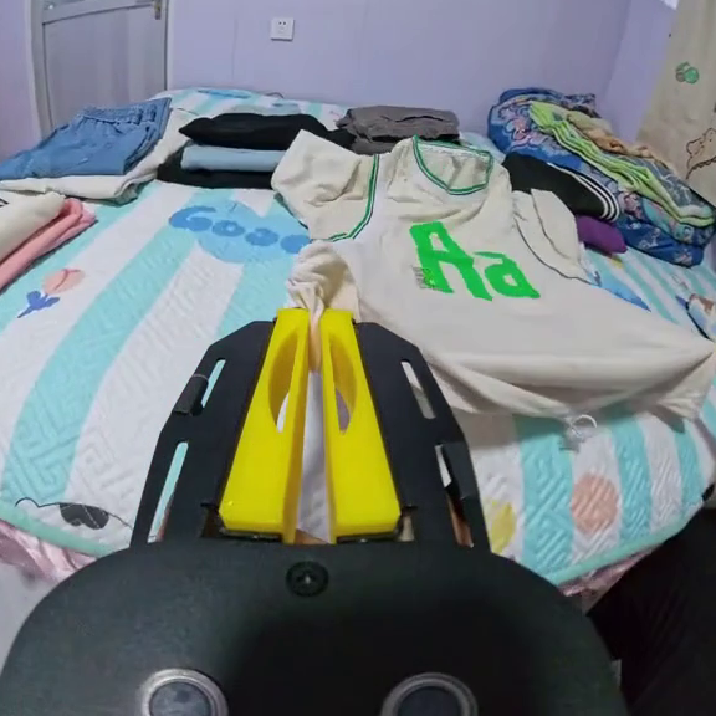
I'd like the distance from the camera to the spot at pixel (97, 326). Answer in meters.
0.282 m

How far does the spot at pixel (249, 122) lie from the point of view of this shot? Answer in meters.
0.594 m

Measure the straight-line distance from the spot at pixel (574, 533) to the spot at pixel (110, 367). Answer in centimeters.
45.1 cm

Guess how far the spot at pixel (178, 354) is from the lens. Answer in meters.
0.291 m

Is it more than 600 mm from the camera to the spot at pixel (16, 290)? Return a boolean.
false

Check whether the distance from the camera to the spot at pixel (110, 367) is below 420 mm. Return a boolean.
true

